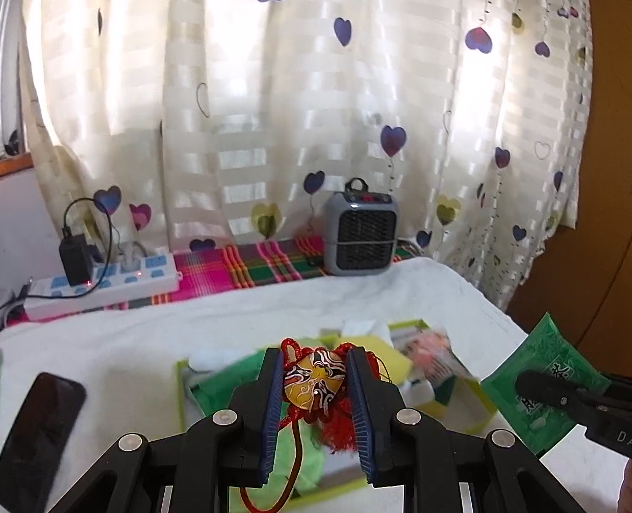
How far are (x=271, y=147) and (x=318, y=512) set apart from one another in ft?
1.610

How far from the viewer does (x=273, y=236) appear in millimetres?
572

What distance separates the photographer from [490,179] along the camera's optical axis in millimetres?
792

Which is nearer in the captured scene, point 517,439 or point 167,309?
point 517,439

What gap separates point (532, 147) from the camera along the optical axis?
2.237 ft

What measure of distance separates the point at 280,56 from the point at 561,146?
30.30 inches

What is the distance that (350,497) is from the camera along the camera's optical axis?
0.641ft

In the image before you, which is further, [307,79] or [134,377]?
[307,79]

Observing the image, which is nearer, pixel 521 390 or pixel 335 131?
pixel 521 390

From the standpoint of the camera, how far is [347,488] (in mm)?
184

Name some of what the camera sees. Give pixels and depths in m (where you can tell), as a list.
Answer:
- box (262, 503): 0.167 m
- looped cord (298, 454)
- charm (313, 380): 0.112 m
- phone (35, 444)

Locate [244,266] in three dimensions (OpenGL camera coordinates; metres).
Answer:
(-0.116, -0.015, -0.502)

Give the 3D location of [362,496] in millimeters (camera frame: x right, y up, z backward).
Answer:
(38, -192, -196)

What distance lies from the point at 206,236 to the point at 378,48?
456mm

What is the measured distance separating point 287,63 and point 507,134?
25.91 inches

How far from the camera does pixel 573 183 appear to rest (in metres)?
0.728

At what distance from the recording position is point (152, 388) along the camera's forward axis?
0.259m

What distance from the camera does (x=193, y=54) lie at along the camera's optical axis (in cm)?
33.0
